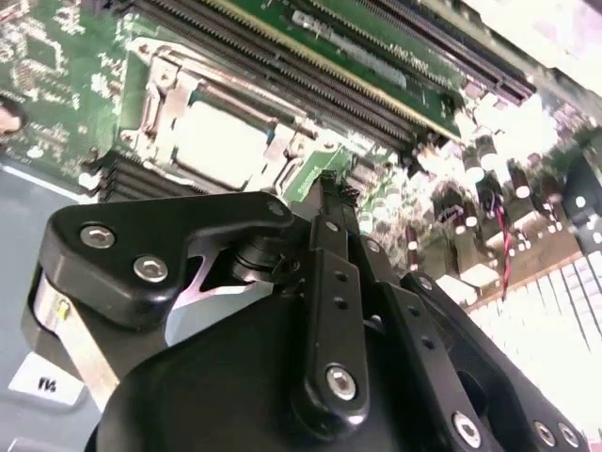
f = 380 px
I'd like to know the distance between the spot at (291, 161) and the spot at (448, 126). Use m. 0.081m
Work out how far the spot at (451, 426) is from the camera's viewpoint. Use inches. 2.4in
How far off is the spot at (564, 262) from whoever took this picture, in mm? 171mm
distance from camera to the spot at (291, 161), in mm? 192mm
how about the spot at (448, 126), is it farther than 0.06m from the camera yes
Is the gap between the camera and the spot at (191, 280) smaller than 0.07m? no
